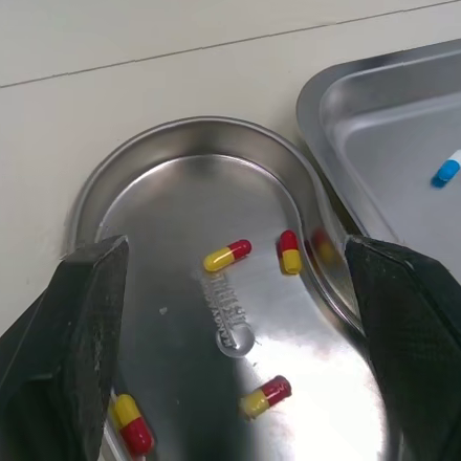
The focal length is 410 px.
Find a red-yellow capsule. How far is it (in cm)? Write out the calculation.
Location: (238, 250)
Edge pixels: (204, 267), (249, 244)
Size in the image = sqrt((249 - 204)**2 + (267 - 244)**2) = 51 px
Physical size ~ 2.3 cm
Distance from the camera = focal length * physical size / size in the image = 410 * 2.3 / 51 = 18.5 cm
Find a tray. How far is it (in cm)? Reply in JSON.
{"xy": [196, 185], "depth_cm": 21.4}
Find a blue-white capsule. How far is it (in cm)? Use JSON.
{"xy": [452, 165], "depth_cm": 21.2}
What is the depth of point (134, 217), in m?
0.204
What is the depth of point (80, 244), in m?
0.174
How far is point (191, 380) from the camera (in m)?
0.161
